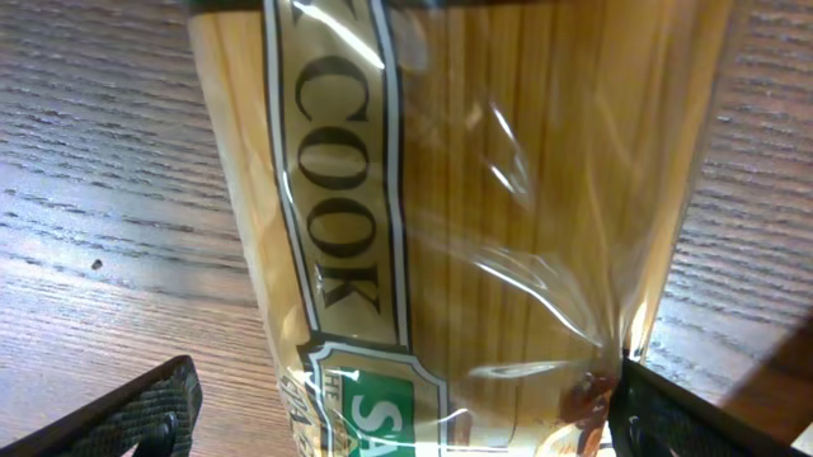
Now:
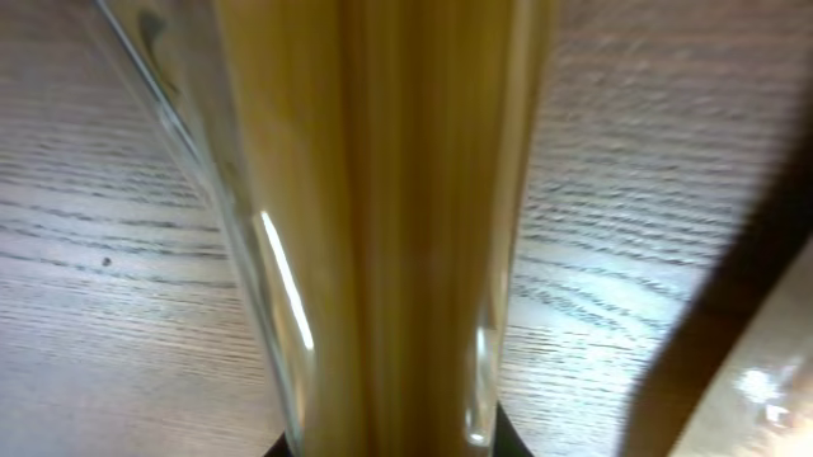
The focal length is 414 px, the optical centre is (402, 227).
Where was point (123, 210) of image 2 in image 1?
[129, 206]
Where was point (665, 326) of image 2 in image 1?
[732, 384]
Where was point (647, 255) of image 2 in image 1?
[730, 310]
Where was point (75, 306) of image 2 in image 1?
[45, 312]
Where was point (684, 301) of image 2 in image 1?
[757, 360]
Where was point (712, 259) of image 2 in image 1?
[796, 319]
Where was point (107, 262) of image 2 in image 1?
[97, 264]
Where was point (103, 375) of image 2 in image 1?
[68, 393]
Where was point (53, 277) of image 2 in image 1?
[22, 276]
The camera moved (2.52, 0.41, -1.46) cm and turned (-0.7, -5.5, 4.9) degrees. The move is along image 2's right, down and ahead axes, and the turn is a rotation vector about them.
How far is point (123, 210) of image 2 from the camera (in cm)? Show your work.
Match in image 1: (129, 206)
Lens distortion: small
Corrected for the turn = (129, 206) rotated by (0.7, 5.5, -4.9) degrees = (182, 223)
Shift in x = 182 - 123 = 59 px
Pixels from centre = 182 - 402 = -220 px
Depth = (focal length · move right - pixels from centre · move ahead) / shift = (414 · 2.52 - (-220) · (-1.46)) / 59 = (1043.28 - 321.2) / 59 = 722.08 / 59 = 12.2 cm
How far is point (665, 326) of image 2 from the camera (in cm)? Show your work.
Match in image 1: (732, 384)
Lens distortion: small
Corrected for the turn = (732, 384) rotated by (0.7, 5.5, -4.9) degrees = (814, 359)
Shift in x = 814 - 665 = 149 px
Pixels from centre = 814 - 402 = 412 px
Depth = (focal length · move right - pixels from centre · move ahead) / shift = (414 · 2.52 - 412 · (-1.46)) / 149 = (1043.28 - (-601.52)) / 149 = 1644.8 / 149 = 11.0 cm
